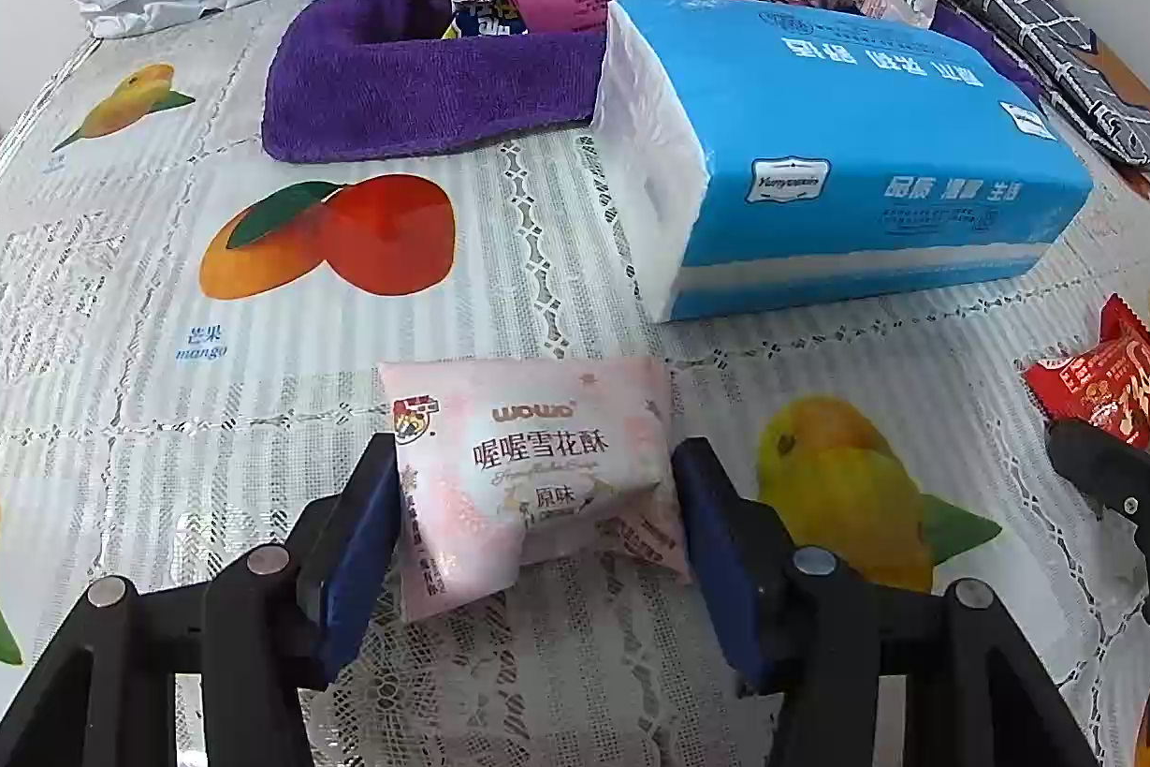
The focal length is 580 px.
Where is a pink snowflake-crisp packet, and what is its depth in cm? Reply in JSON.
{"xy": [531, 478], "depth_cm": 9.4}
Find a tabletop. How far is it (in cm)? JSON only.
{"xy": [110, 309], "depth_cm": 14.8}
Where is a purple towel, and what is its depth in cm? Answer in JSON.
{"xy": [400, 94], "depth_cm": 17.5}
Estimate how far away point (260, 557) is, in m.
0.071
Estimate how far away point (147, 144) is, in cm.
20.3
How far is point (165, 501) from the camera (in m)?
0.112
